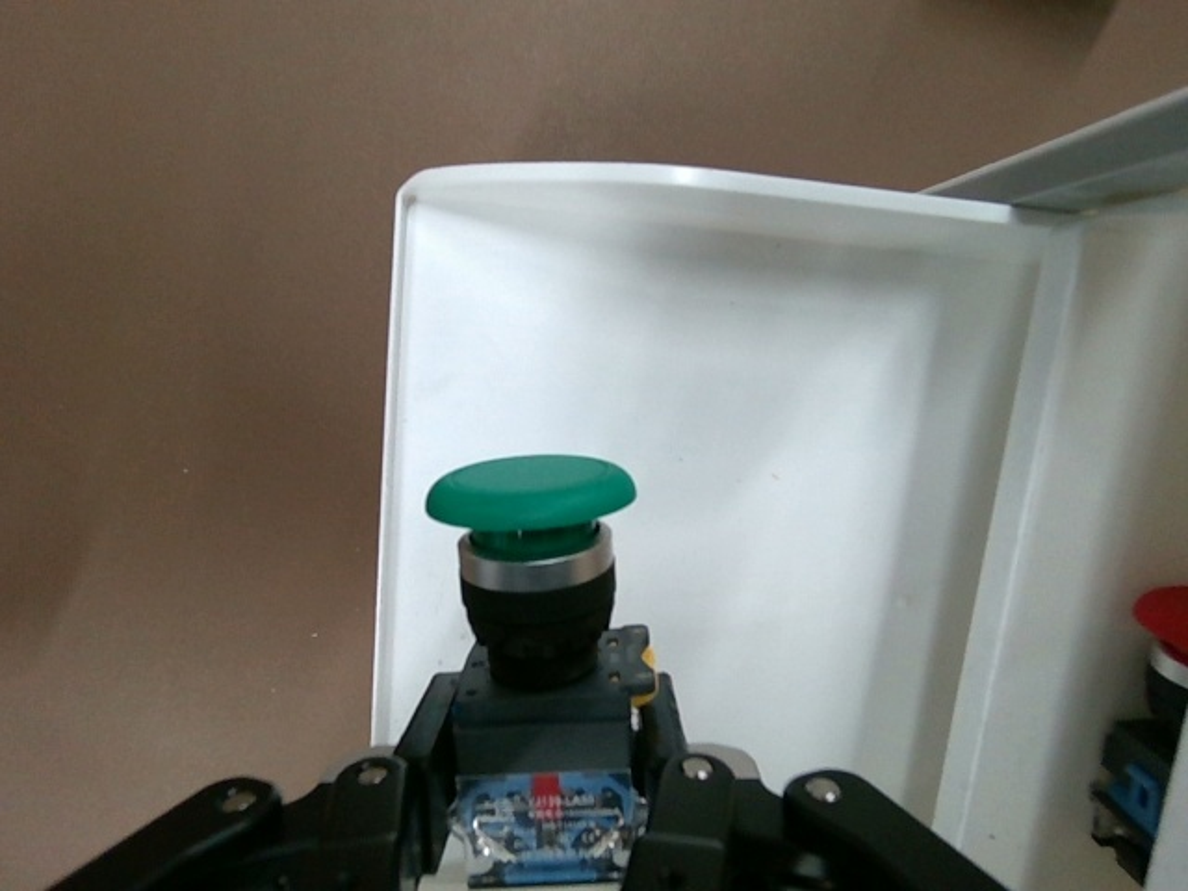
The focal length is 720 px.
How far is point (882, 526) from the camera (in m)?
0.262
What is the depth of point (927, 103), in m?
0.311
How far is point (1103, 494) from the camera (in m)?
0.186
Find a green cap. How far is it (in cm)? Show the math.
Location: (529, 505)
Edge pixels: (430, 515), (633, 498)
Size in pixels = √((633 - 430)² + (515 - 498)²) = 204 px
Actual size ≈ 3.8 cm
Distance = focal length · actual size / size in pixels = 720 · 3.8 / 204 = 13.4 cm
